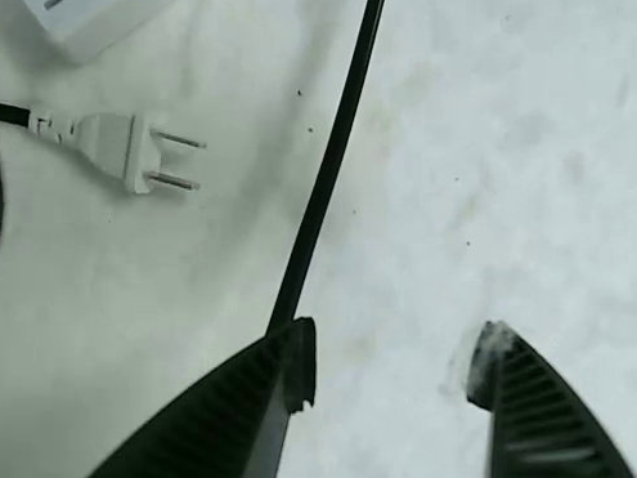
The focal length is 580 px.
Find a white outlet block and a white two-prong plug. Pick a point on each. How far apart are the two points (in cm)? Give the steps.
White outlet block: pixel (86, 0), depth ≈ 16.0 cm
White two-prong plug: pixel (124, 144), depth ≈ 18.1 cm
Gap across the image ≈ 3.6 cm
Depth gap = 18.1 - 16.0 = 2.1 cm
Straight-line distance = √(gap across the image² + depth gap²) = √(3.6² + 2.1²) = 4.2 cm
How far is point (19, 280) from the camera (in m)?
0.18
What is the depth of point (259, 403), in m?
0.10
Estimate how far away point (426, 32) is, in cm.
18.4
